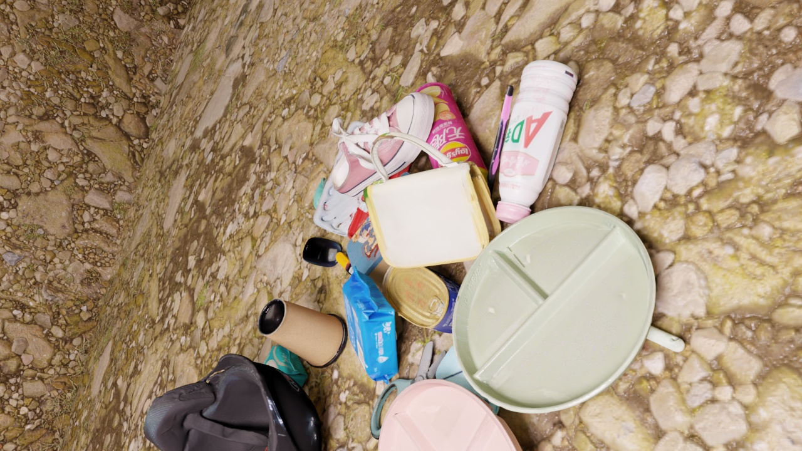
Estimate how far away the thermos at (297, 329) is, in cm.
92.2
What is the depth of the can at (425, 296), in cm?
78.0
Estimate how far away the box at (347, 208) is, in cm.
98.8
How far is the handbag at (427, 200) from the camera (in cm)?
74.0
